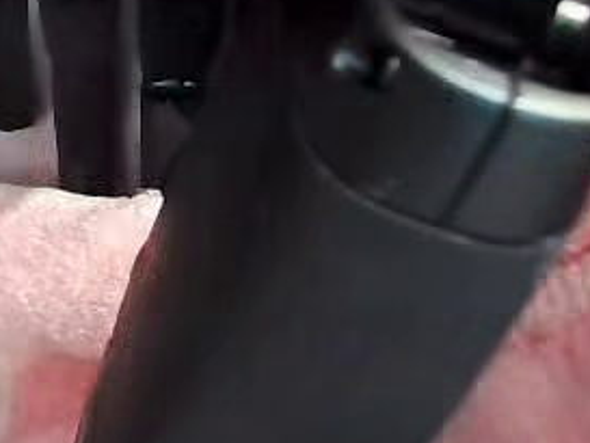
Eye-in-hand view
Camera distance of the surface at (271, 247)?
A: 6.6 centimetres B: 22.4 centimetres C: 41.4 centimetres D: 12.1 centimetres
A
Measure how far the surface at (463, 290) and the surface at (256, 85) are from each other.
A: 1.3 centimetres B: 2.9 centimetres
B
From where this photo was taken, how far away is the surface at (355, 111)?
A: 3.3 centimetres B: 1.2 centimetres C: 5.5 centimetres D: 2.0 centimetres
C
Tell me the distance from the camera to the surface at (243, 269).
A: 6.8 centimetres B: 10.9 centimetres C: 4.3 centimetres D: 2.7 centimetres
A
